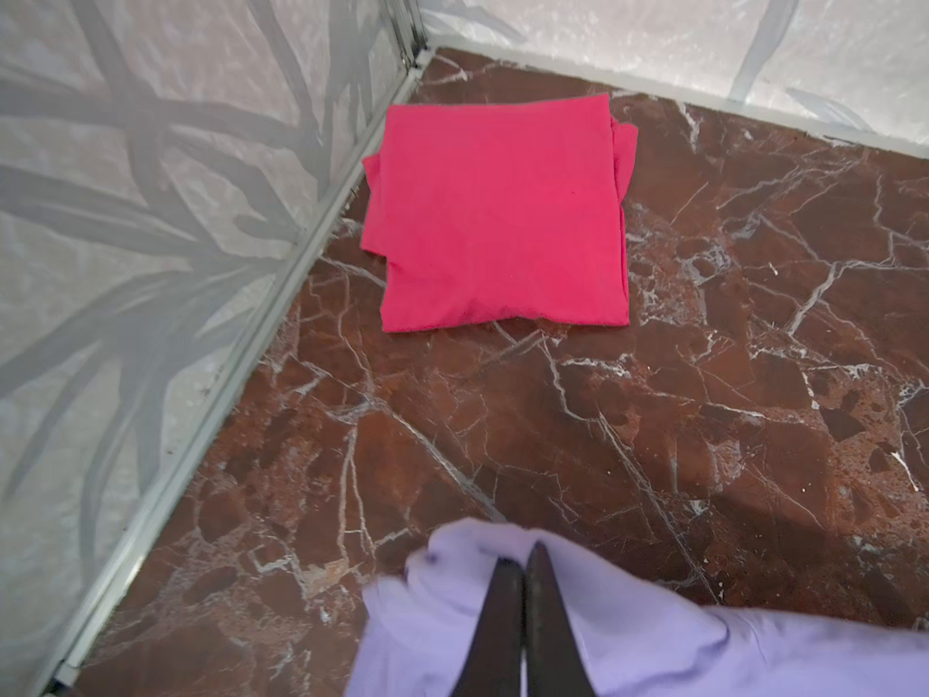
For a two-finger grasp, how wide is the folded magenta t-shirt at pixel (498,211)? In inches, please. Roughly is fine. 9 in
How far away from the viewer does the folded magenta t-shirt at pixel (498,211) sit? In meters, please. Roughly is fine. 0.34 m
